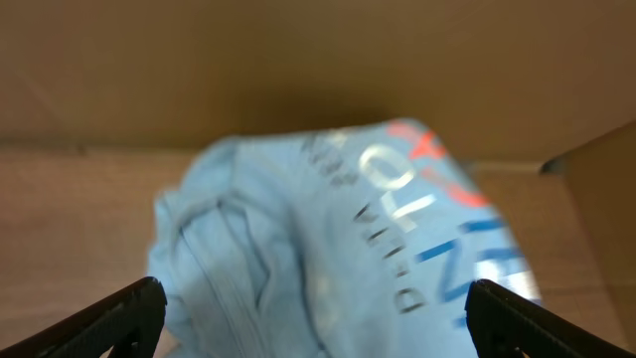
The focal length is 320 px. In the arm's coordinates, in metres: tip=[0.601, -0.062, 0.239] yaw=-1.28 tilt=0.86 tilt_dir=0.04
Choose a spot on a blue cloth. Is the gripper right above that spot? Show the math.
Blue cloth: at (332, 233)
Going straight down, the gripper lands at: (266, 303)
Error right in the image ~ 0.035 m
Error up in the image ~ 0.041 m
Image right, in the arm's axes = (cos(yaw), sin(yaw)) = (cos(-1.28), sin(-1.28)) = (0.287, -0.958)
Image up, in the arm's axes = (-sin(yaw), cos(yaw)) = (0.958, 0.287)
Move = error right * image right + error up * image up = 0.035 * (0.287, -0.958) + 0.041 * (0.958, 0.287) = (0.049, -0.022) m
Target = tip + move = (0.601, -0.062) + (0.049, -0.022) = (0.650, -0.084) m
Distance to move = sqrt(0.049**2 + (-0.022)**2) = 0.054 m
Lined up (within 0.02 m)? 0.054 >= 0.02, so no
